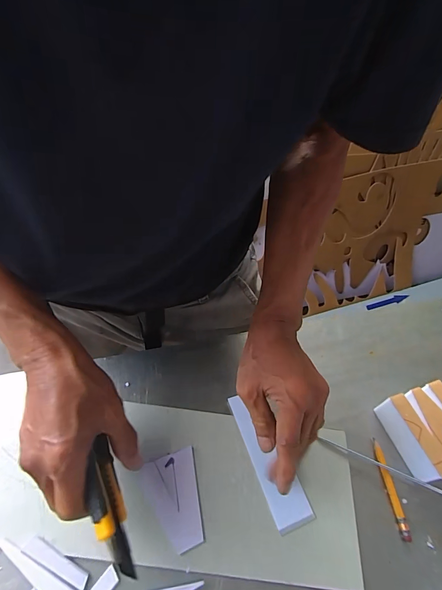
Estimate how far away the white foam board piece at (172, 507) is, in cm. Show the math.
Edge pixels: (164, 455), (190, 550)
True size across the line of sight ≈ 9.5 cm
Apparent size = √((190 − 164)² + (550 − 455)²) = 98 px
Focal length ≈ 330 px
Depth = focal length × true size / apparent size = 330 × 9.5 / 98 = 32.0 cm
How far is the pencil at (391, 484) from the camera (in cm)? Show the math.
Edge pixels: (374, 439), (408, 542)
True size across the line of sight ≈ 11.3 cm
Apparent size = √((408 − 374)² + (542 − 439)²) = 108 px
Depth = focal length × true size / apparent size = 330 × 11.3 / 108 = 34.5 cm
